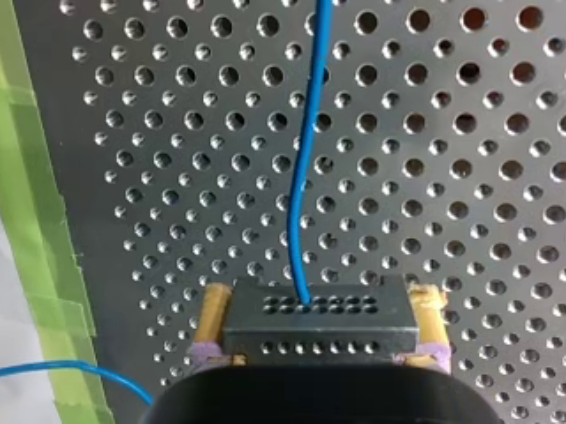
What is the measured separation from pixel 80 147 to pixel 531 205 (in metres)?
0.215

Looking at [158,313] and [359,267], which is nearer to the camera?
[359,267]

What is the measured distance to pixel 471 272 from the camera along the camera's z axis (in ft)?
0.817

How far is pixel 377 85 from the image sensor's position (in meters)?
0.220

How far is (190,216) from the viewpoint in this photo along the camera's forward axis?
27.8 centimetres

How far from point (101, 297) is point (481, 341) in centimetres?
21.5

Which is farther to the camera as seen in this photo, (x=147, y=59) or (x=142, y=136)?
(x=142, y=136)

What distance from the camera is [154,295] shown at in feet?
1.013

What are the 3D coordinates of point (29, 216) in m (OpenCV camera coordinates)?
(-0.140, 0.003, 0.304)

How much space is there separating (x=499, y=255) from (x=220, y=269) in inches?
5.65

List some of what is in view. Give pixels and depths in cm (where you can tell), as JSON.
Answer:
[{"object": "blue cable", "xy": [306, 151]}, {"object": "perforated table", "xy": [513, 177], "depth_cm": 22.3}, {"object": "connector", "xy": [319, 320]}]

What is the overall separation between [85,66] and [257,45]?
0.273ft

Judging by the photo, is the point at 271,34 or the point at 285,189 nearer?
the point at 271,34

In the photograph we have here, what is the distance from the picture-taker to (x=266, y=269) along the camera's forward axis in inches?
10.97

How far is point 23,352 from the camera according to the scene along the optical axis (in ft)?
1.197

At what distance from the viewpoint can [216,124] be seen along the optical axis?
0.812 feet

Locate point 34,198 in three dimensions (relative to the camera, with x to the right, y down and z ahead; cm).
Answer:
(-13.3, -0.7, 29.7)

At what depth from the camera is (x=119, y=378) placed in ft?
1.136
